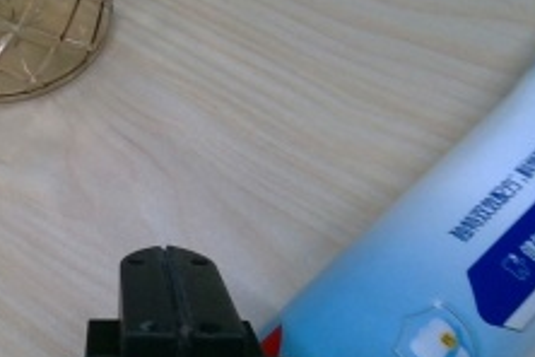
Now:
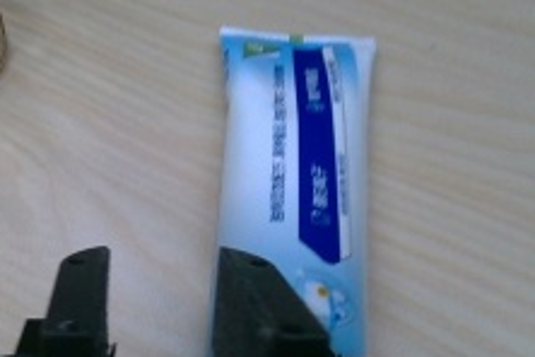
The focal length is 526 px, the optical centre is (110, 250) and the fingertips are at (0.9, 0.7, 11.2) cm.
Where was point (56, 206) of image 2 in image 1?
[184, 225]
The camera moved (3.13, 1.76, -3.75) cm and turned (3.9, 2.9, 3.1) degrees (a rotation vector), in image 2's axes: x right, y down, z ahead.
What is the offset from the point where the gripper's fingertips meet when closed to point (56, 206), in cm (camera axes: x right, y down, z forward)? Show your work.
In image 1: (184, 225)
Lens distortion: small
Corrected for the turn = (184, 225) rotated by (-3.9, -2.9, -3.1) degrees = (156, 258)
Parallax in x = 156 − 56 = 100 px
Pixels from centre = 156 − 110 = 46 px
Depth = (focal length × move right − pixels from centre × move ahead) ÷ parallax = (526 × 3.13 − 46 × (-3.75)) ÷ 100 = (1646.38 − (-172.5)) ÷ 100 = 1818.88 ÷ 100 = 18.2 cm
Right of the camera = (x − centre x) × depth ÷ focal length = (56 − 110) × 18.2 ÷ 526 = -1.9 cm
Down from the camera = (y − centre y) × depth ÷ focal length = (206 − 250) × 18.2 ÷ 526 = -1.5 cm
Offset = (right, down, depth) − fingertips = (-1.9, -1.5, 18.2) − (0.9, 0.7, 11.2) = (-2.8, -2.2, 7.0) cm
Between the fingers? no
